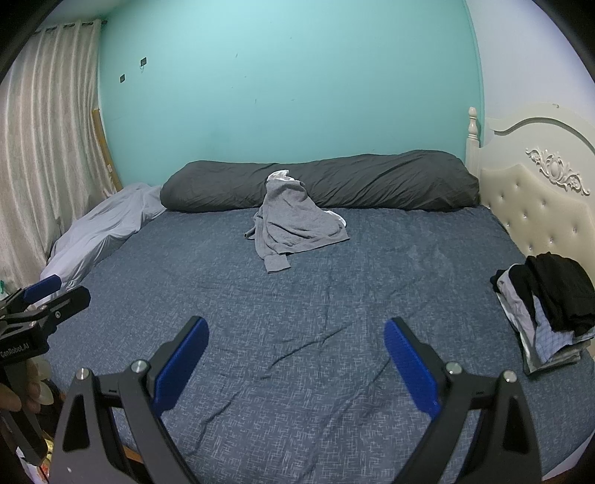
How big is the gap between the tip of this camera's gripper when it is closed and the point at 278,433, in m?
0.354

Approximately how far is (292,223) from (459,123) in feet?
3.923

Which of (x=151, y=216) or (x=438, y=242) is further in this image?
(x=151, y=216)

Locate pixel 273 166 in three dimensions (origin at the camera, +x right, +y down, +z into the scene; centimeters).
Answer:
(-12.8, -49.7, 121.1)

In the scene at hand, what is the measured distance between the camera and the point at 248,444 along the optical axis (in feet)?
1.003

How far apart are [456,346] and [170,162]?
187.2 cm

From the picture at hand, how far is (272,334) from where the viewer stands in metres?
0.537

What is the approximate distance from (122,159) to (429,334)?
2.290m

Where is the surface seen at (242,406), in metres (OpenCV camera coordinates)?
(-0.110, 0.306, 0.382)

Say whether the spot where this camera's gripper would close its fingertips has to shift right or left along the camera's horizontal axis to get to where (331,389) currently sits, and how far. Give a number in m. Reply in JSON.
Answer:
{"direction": "right", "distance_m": 0.070}

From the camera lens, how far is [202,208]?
1166mm

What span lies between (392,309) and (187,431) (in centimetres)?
57.7

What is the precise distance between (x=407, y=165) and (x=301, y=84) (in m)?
0.735

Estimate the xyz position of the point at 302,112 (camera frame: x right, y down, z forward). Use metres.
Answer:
(0.035, -0.813, 1.122)

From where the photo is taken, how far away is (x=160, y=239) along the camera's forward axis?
3.255 feet

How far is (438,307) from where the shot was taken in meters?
0.540

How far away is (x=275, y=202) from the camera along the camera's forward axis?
1.014m

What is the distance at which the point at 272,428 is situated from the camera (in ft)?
1.108

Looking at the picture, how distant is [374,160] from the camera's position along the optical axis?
1.090m

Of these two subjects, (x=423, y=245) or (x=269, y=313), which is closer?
(x=269, y=313)

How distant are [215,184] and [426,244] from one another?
1075mm

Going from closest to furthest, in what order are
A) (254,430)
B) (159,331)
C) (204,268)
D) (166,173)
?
(254,430), (159,331), (204,268), (166,173)

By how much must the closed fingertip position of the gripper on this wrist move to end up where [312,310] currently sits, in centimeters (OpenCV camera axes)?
(4.0, 10.9, 46.7)

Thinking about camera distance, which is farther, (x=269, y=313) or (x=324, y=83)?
(x=324, y=83)

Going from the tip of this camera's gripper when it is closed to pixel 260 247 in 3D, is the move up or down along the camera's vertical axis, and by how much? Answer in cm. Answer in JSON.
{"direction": "up", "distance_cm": 6.7}

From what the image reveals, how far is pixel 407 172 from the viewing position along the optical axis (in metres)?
0.985

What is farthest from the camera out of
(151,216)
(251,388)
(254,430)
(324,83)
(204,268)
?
(151,216)
